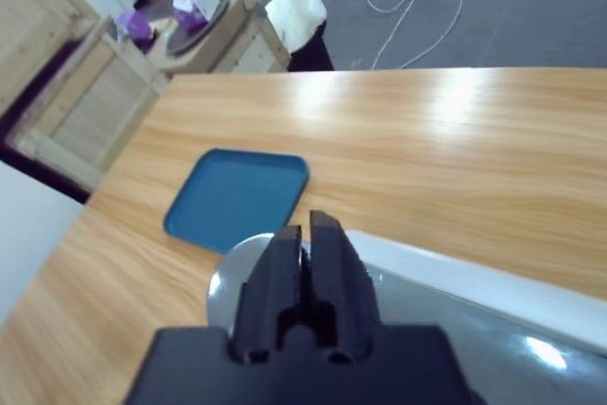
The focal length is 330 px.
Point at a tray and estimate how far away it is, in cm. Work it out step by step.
Pixel: (237, 196)
Edge pixels: (212, 249), (258, 153)
Size in pixels = √((258 - 212)² + (249 - 153)²) = 106 px
Actual size ≈ 15.0 cm
Distance = focal length × actual size / size in pixels = 330 × 15.0 / 106 = 46.7 cm
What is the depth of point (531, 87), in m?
0.32
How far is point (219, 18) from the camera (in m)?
1.02
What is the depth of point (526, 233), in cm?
27.7
